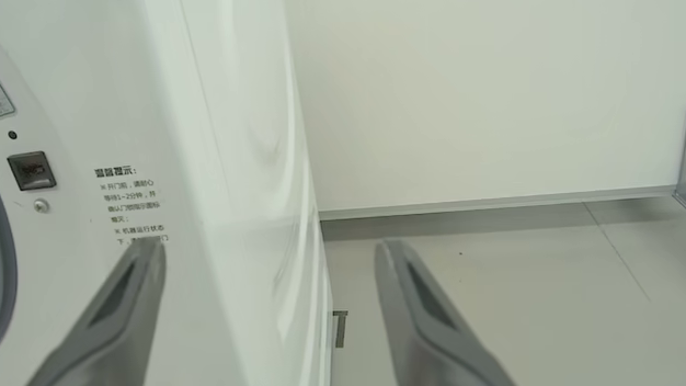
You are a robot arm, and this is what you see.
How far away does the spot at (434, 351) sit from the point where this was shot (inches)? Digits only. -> 3.4
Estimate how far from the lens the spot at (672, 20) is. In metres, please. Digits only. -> 0.807
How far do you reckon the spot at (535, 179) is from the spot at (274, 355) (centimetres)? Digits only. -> 65.4
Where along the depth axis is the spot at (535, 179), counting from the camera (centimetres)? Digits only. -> 91.9
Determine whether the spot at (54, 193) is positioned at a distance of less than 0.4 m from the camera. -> Yes
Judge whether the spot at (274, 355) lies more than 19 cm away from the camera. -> Yes
